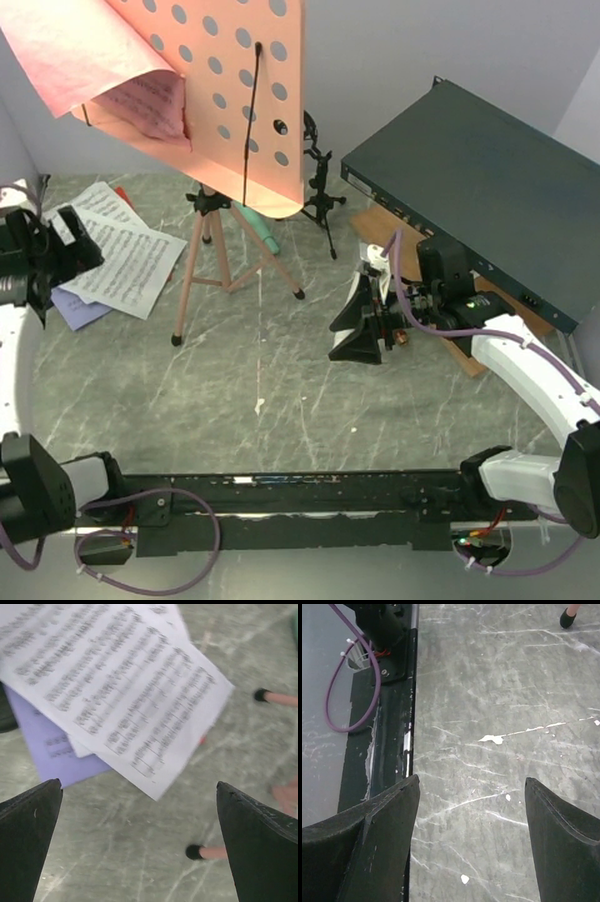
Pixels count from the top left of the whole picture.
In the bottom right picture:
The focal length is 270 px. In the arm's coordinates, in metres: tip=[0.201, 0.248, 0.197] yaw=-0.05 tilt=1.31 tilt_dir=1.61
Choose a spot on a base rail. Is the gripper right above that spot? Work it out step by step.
Base rail: at (391, 694)
Spot straight below the gripper: (526, 830)
Offset right in the picture ≈ -0.212 m
Offset up in the picture ≈ 0.229 m
Picture right, in the arm's axes = (cos(yaw), sin(yaw)) = (cos(-0.05), sin(-0.05)) = (0.999, -0.050)
Picture up, in the arm's axes = (-sin(yaw), cos(yaw)) = (0.050, 0.999)
Move = offset right · picture right + offset up · picture up = -0.212 · (0.999, -0.050) + 0.229 · (0.050, 0.999) = (-0.200, 0.239) m
New position = tip + move = (0.201, 0.248) + (-0.200, 0.239) = (0.001, 0.487) m
Length of the move = √((-0.200)² + 0.239²) = 0.312 m
Lined up (within 0.02 m)? 0.312 ≥ 0.02, so no
